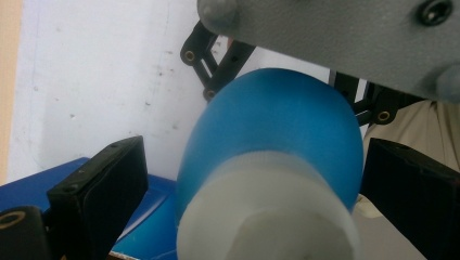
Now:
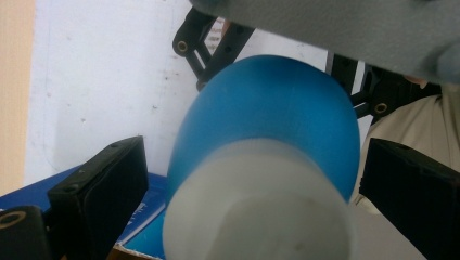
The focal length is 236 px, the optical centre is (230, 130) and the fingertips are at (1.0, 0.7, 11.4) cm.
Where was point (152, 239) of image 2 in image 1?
[142, 242]
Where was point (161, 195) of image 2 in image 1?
[153, 195]
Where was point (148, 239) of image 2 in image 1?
[137, 242]
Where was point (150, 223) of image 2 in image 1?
[139, 225]
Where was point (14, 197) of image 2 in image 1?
out of view
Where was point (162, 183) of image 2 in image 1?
[154, 183]
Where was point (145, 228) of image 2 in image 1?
[135, 230]
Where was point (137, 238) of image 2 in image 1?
[126, 240]
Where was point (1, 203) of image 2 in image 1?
out of view
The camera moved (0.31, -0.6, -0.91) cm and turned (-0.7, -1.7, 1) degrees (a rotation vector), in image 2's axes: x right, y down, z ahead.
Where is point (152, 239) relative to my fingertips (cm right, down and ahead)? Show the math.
Same point in image 1: (142, 242)
Lens distortion: small
Without the rotation = (142, 242) rotated by (0.7, 1.7, -1) degrees = (152, 239)
Parallax in x = 152 - 152 = 0 px, too small to triangulate
Estimated depth ≈ 22.8 cm
Right of the camera ≈ -7.6 cm
Down from the camera ≈ 10.7 cm
From the fingertips = (right, down, depth) - fingertips = (-7.6, 10.7, 22.8) - (1.0, 0.7, 11.4) = (-8.6, 10.0, 11.4) cm
Between the fingers? no
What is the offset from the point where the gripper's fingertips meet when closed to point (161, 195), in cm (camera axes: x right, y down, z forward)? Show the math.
Same point in image 1: (153, 195)
Lens distortion: small
Without the rotation = (153, 195) rotated by (0.7, 1.7, -1) degrees = (162, 193)
Parallax in y = 193 - 195 = -2 px, too small to triangulate
Estimated depth ≈ 30.5 cm
Right of the camera = (x - centre x) × depth / focal length = (161 - 230) × 30.5 / 236 = -8.9 cm
Down from the camera = (y - centre y) × depth / focal length = (195 - 130) × 30.5 / 236 = 8.4 cm
From the fingertips = (right, down, depth) - fingertips = (-8.9, 8.4, 30.5) - (1.0, 0.7, 11.4) = (-9.9, 7.7, 19.1) cm
Between the fingers? no
